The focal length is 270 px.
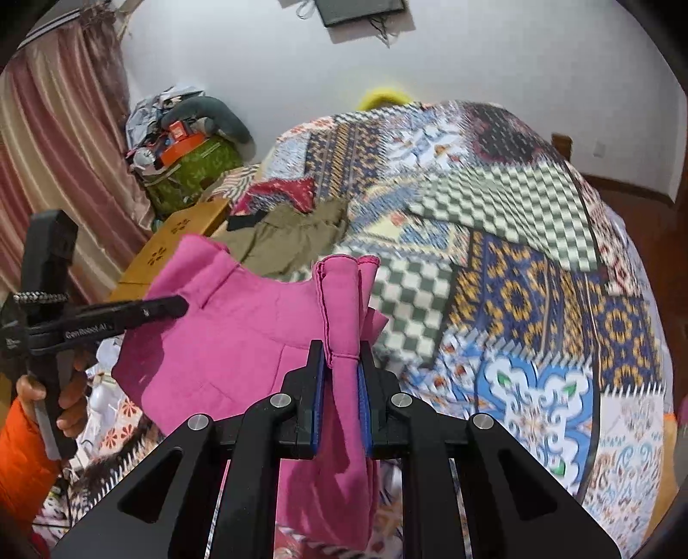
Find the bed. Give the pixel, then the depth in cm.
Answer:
(516, 258), 23.9 cm

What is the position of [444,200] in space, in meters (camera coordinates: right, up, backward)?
(0.128, 0.101, -0.287)

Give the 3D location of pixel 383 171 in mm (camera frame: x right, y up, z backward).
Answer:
(96, 233, -506)

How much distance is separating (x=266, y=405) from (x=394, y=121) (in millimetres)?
666

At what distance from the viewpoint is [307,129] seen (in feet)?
2.057

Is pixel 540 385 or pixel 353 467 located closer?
pixel 353 467

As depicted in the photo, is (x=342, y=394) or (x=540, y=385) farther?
(x=540, y=385)

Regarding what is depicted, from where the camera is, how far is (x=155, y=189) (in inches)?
54.46

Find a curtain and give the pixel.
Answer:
[65,151]

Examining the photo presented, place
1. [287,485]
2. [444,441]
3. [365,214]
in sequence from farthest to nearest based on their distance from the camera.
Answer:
[365,214]
[287,485]
[444,441]

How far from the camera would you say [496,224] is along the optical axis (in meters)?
0.261

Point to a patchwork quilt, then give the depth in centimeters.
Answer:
(495, 267), 23.6 centimeters

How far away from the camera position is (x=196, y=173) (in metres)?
1.266

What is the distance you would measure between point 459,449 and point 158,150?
6.493 ft

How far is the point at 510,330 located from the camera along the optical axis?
0.684ft

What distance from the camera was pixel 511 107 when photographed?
34.86 inches

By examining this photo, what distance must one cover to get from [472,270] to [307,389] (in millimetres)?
214

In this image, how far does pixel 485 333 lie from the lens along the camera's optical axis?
0.693ft

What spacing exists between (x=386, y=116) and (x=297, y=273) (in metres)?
0.528

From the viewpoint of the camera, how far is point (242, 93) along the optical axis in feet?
3.985
